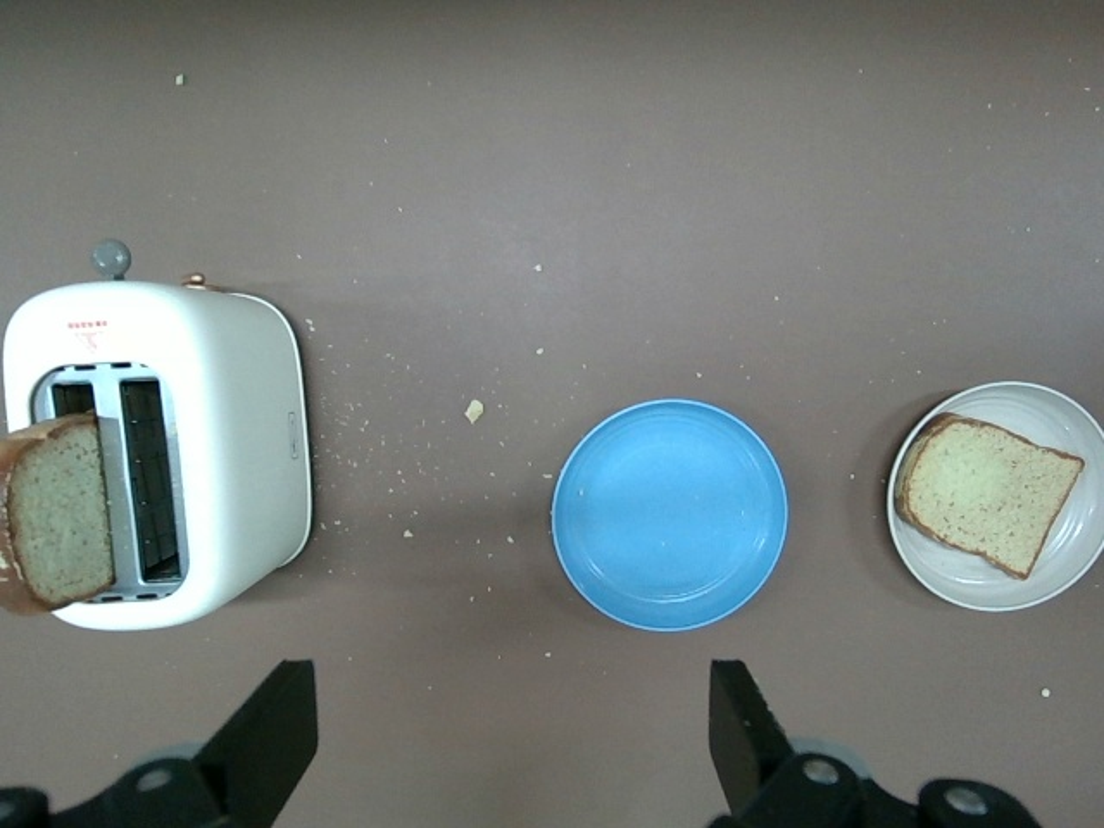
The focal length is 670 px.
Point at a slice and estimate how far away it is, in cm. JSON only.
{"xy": [56, 533], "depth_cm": 37.2}
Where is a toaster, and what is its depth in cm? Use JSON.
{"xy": [185, 370], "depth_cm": 40.7}
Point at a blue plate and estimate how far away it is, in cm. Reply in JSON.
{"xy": [668, 501], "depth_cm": 57.6}
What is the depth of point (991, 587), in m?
0.582
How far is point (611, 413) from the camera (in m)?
0.574
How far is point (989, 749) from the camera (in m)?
0.610
